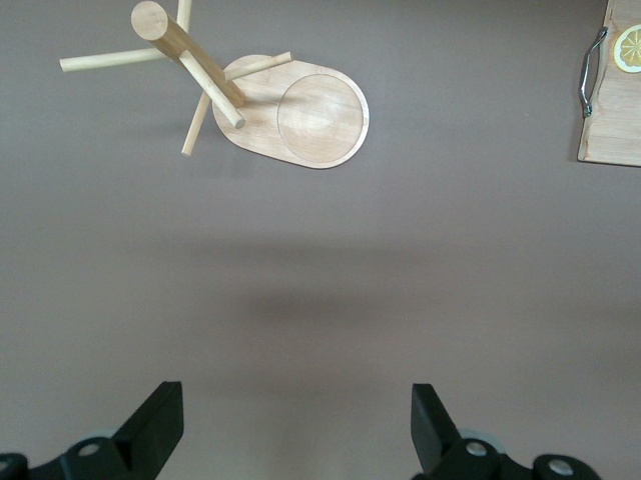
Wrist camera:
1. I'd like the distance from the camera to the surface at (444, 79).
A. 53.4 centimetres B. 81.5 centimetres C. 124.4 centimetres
A.
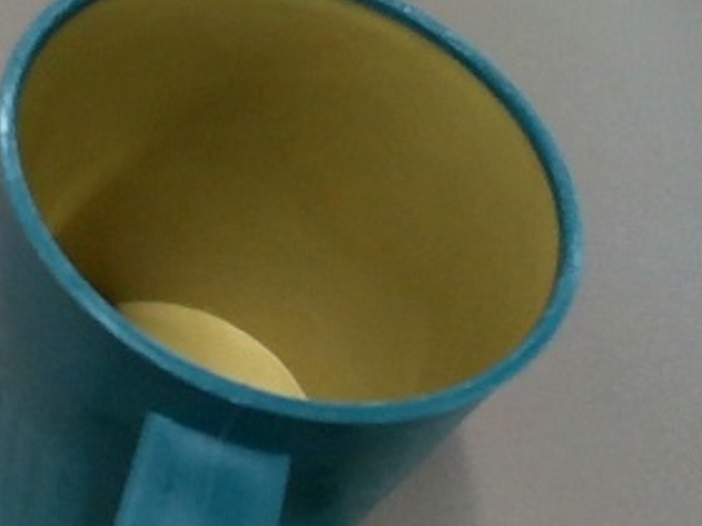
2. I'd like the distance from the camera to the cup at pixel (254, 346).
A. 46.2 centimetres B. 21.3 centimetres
B.
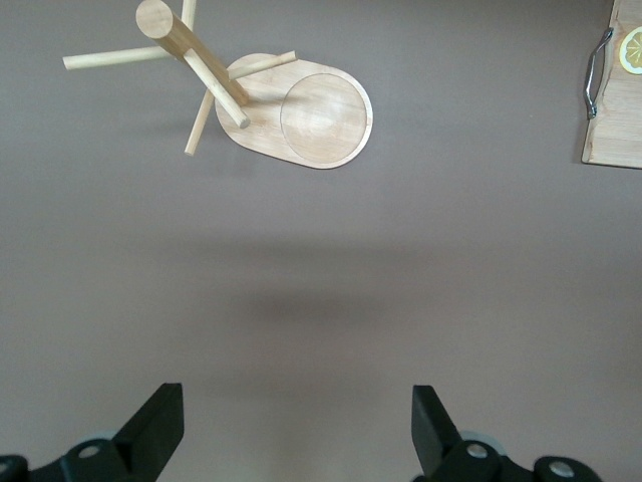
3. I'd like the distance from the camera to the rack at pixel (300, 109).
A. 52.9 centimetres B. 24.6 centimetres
A.
